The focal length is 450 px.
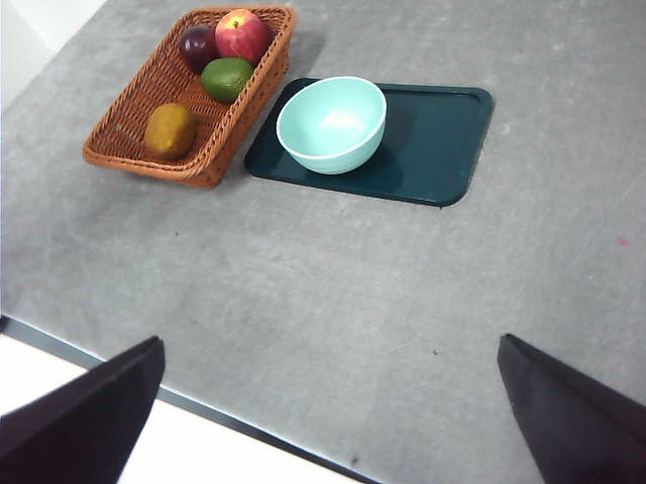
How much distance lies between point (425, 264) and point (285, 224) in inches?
6.32

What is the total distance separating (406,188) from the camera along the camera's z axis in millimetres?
477

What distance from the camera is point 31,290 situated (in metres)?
0.541

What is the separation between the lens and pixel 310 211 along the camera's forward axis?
499mm

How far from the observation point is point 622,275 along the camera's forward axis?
37.9 cm

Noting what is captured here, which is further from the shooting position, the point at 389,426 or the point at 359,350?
the point at 359,350

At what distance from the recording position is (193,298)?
0.476m

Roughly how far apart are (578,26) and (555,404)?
58.1 centimetres

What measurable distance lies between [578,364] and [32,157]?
0.751 metres

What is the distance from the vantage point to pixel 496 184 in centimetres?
45.6

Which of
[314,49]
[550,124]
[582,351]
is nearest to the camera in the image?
[582,351]

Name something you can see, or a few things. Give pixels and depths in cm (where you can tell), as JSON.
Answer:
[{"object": "golden oval fruit", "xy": [170, 130], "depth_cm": 55.0}, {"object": "mint-green bowl", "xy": [333, 122], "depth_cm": 53.1}, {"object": "red apple", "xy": [242, 33], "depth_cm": 58.0}, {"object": "dark purple fruit", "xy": [199, 45], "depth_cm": 60.7}, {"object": "plate", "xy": [444, 140], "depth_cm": 49.7}, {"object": "wicker basket", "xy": [130, 151]}]

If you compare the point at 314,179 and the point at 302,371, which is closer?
the point at 302,371

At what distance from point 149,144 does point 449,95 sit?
366 millimetres

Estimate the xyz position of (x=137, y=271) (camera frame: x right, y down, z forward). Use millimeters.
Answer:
(-218, 35, 515)

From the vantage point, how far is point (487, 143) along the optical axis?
485mm

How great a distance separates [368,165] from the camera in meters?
0.506

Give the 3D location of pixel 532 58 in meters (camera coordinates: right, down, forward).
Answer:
(0.233, -0.211, 0.530)
